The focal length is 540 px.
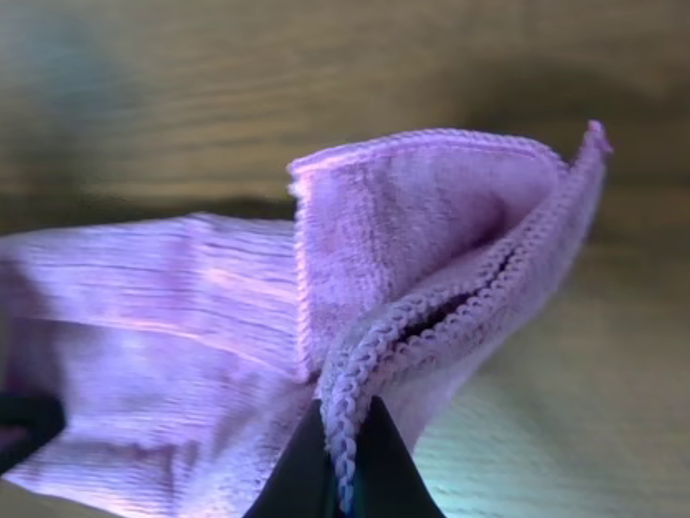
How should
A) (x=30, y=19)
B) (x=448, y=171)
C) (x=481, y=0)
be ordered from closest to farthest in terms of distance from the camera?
(x=448, y=171) → (x=481, y=0) → (x=30, y=19)

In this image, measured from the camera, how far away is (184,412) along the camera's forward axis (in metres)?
0.227

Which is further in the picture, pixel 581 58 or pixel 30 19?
pixel 30 19

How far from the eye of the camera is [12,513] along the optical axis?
27.1cm

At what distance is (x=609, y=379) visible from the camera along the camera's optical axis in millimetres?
178

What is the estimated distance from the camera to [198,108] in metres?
0.255

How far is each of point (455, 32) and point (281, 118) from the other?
8.1 cm

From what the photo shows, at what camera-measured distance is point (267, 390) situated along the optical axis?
0.700ft

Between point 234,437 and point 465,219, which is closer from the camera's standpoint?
point 465,219

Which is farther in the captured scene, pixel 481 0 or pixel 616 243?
pixel 481 0

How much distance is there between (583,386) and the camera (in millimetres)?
181

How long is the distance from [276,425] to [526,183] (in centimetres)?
12.6

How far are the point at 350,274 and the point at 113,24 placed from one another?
20.7 cm

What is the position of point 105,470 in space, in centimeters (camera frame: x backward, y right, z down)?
(-23.5, -10.4, 9.2)

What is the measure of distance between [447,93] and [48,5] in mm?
248

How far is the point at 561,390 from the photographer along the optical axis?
18.3 centimetres

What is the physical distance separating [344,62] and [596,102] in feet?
0.334

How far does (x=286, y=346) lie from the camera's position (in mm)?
210

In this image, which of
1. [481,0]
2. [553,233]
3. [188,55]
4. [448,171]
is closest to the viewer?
[553,233]

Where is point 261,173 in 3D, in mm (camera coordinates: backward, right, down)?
(-237, -37, -38)

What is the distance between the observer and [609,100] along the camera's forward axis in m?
0.187

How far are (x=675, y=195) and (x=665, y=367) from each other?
5.6 cm

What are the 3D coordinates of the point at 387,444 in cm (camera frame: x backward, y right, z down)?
(-7.4, 0.6, 2.5)
